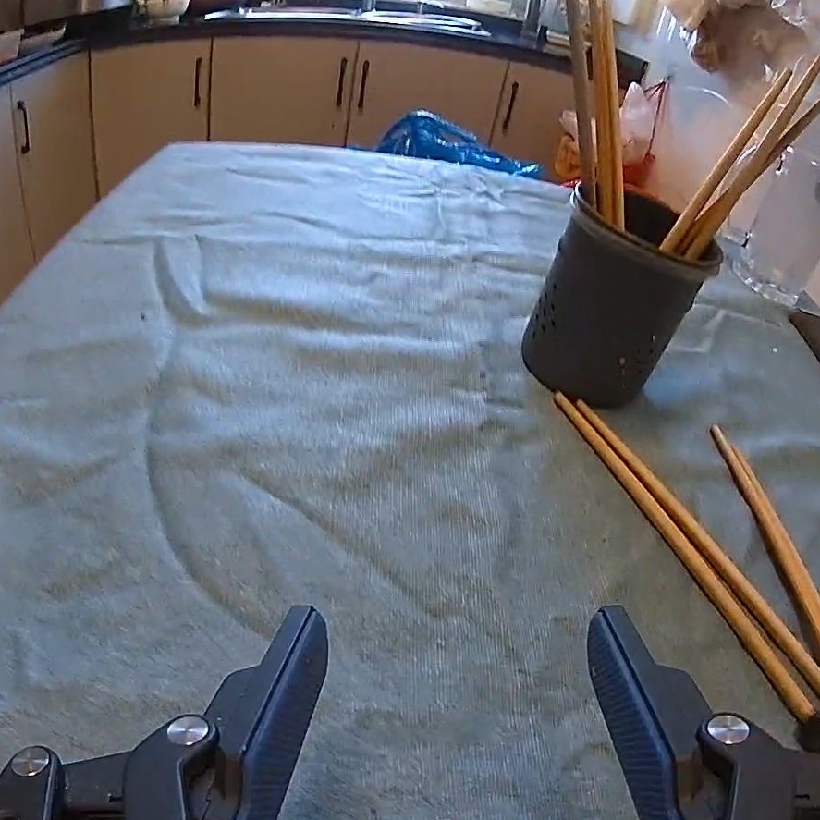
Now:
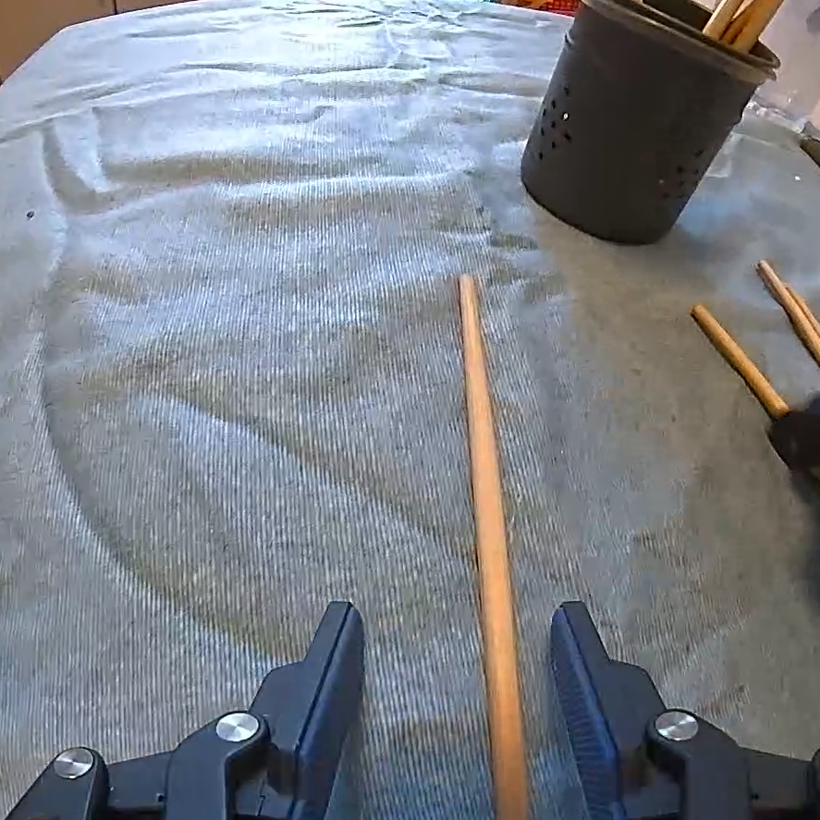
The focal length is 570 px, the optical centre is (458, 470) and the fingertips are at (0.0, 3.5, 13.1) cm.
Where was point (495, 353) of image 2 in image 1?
[475, 481]
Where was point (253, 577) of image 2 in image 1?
[282, 600]
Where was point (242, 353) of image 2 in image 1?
[296, 455]
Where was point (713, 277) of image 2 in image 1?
[664, 437]
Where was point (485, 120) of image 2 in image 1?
[503, 298]
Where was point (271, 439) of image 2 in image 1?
[308, 516]
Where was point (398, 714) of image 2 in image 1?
[364, 702]
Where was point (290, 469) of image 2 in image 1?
[318, 537]
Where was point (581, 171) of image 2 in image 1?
[561, 350]
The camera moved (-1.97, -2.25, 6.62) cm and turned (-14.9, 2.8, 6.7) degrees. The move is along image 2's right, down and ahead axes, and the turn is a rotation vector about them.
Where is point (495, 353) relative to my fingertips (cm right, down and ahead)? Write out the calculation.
In image 1: (475, 481)
Lens distortion: small
With the camera's turn undone = (475, 481) rotated by (14.9, -2.8, -6.7) degrees = (439, 330)
Parallax in x = 439 - 495 = -56 px
Pixels from centre = 439 - 458 = -19 px
Depth = (focal length * move right - pixels from centre * move ahead) / parallax = (570 * (-1.97) - (-19) * 6.62) / (-56) = (-1122.9 - (-125.78)) / (-56) = -997.12 / (-56) = 17.8 cm
Right of the camera = (x - centre x) * depth / focal length = (495 - 458) * 17.8 / 570 = 1.2 cm
Down from the camera = (y - centre y) * depth / focal length = (353 - 470) * 17.8 / 570 = -3.7 cm
From the fingertips = (right, down, depth) - fingertips = (1.2, -3.7, 17.8) - (0.0, 3.5, 13.1) = (1.2, -7.2, 4.7) cm
Between the fingers? no
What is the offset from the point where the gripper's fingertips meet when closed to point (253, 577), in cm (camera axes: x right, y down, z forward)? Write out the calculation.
In image 1: (282, 600)
Lens distortion: small
With the camera's turn undone = (282, 600) rotated by (14.9, -2.8, -6.7) degrees = (264, 472)
Parallax in y = 472 - 577 = -105 px
Pixels from centre = 472 - 470 = 2 px
Depth = (focal length * move down - pixels from centre * move ahead) / parallax = (570 * (-2.25) - 2 * 6.62) / (-105) = (-1282.5 - 13.24) / (-105) = -1295.74 / (-105) = 12.3 cm
Right of the camera ~ -4.7 cm
Down from the camera ~ 2.5 cm
From the fingertips = (right, down, depth) - fingertips = (-4.7, 2.5, 12.3) - (0.0, 3.5, 13.1) = (-4.7, -1.0, -0.8) cm
Between the fingers? maybe
